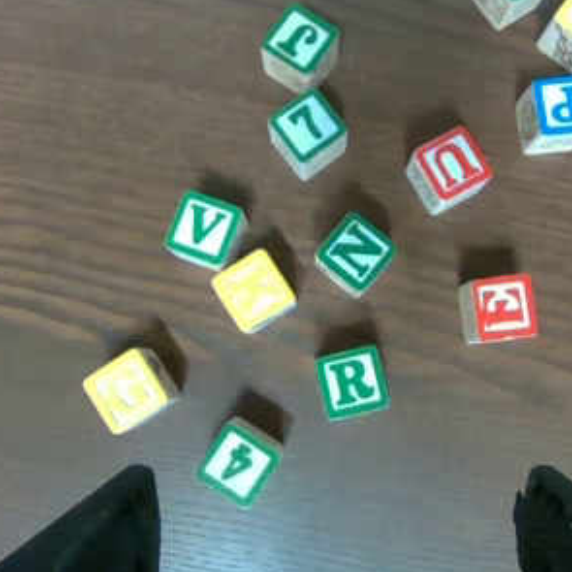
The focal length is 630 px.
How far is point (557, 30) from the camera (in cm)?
33.0
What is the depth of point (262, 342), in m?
0.327
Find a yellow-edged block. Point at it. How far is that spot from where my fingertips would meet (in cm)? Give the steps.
Where the fingertips would meet: pixel (327, 502), depth ≈ 9.5 cm
Yellow-edged block: pixel (249, 286), depth ≈ 30.1 cm
Ahead = object depth − fingertip depth = 30.1 − 9.5 = 20.6 cm
Right of the fingertips ≈ -3.9 cm
Down from the fingertips ≈ -3.1 cm
Straight-line distance = √(ahead² + right² + down²) = √(20.6² + (-3.9)² + (-3.1)²) = 21.2 cm
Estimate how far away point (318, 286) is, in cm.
33.2
